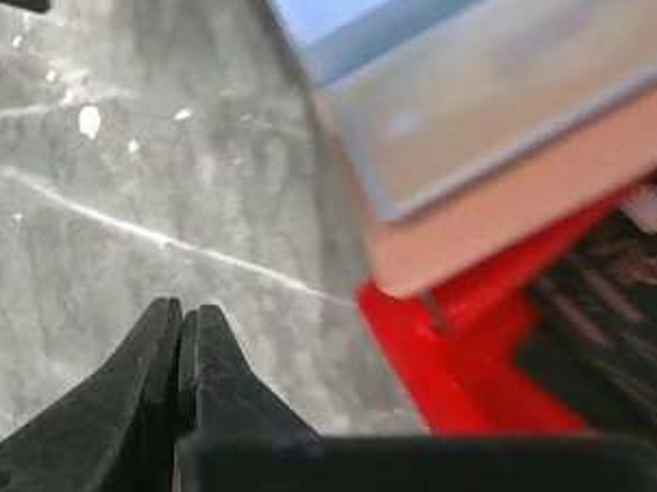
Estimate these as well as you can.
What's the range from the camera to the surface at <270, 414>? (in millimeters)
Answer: 96 millimeters
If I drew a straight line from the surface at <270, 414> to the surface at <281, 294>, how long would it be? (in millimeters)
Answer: 155 millimeters
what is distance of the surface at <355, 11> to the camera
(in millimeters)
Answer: 222 millimeters
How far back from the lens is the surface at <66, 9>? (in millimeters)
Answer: 245 millimeters
